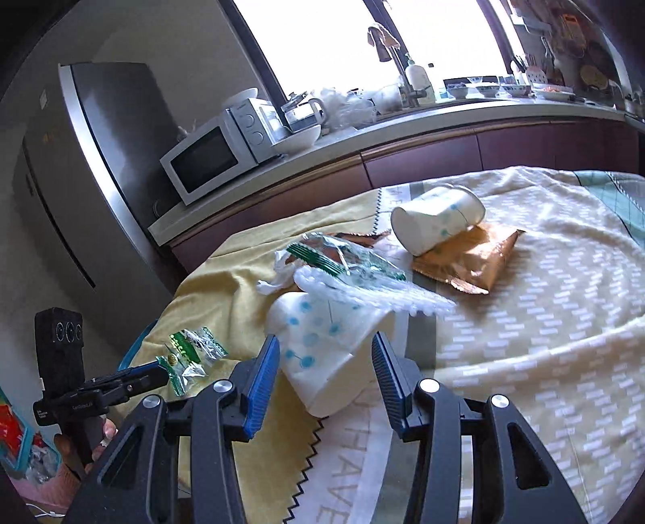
(1) ok so the surface at (136, 375) and the surface at (347, 150), which one is further away from the camera in this shot
Solution: the surface at (347, 150)
(2) Give me the range from the camera to the surface at (376, 185). Give it in mm.
Solution: ~624 millimeters
(3) Which is the closer of the two, the surface at (462, 312) or the surface at (269, 198)?
Solution: the surface at (462, 312)
(4) Check whether the distance from the camera to the surface at (442, 157) is below 300 millimeters. Yes or no?
Solution: no
(5) Tell me the distance from the viewpoint to the surface at (408, 162). Give it in mm.
Solution: ~574 millimeters
